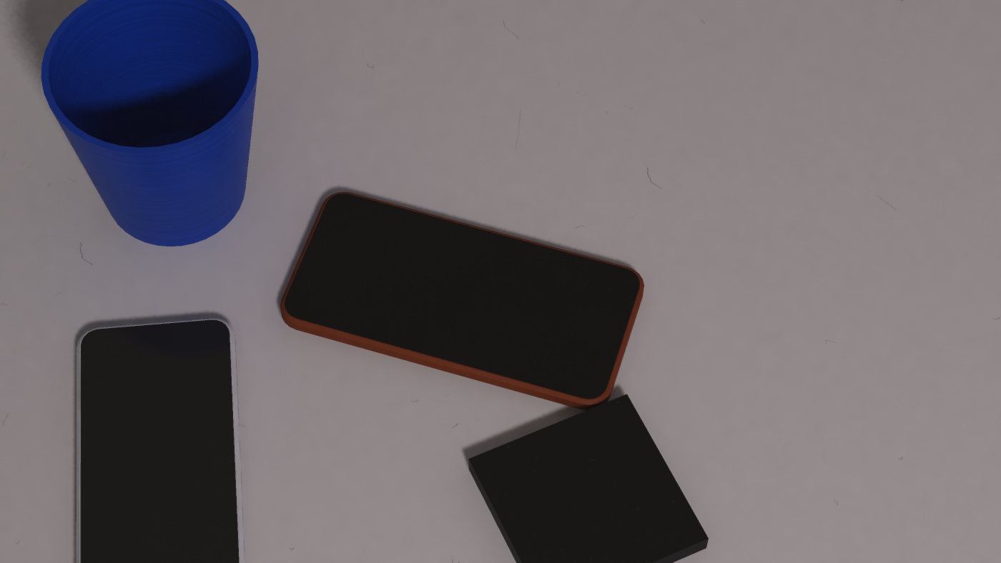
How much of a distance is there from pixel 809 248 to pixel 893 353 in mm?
63

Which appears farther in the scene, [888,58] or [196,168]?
[888,58]

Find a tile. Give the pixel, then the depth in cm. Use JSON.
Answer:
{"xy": [588, 493], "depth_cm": 88.5}

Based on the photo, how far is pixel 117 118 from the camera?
96.3cm

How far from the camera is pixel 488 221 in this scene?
96.7 centimetres

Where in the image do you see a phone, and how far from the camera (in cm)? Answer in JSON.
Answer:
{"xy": [464, 300], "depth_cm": 93.5}

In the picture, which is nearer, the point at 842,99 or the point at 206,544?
the point at 206,544

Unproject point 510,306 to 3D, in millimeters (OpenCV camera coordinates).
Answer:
(4, 11, 934)

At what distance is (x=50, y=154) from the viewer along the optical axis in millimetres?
983

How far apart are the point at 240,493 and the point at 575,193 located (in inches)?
8.33

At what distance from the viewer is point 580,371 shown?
91.7 centimetres

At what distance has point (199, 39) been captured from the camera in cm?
93.8

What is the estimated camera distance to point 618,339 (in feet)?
3.036

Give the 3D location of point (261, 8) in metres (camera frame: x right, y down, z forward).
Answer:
(-0.116, -0.132, 1.030)

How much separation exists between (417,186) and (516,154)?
0.049 meters

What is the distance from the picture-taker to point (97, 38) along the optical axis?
926mm

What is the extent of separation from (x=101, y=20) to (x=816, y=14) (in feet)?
1.130

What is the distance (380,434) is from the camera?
0.909 m
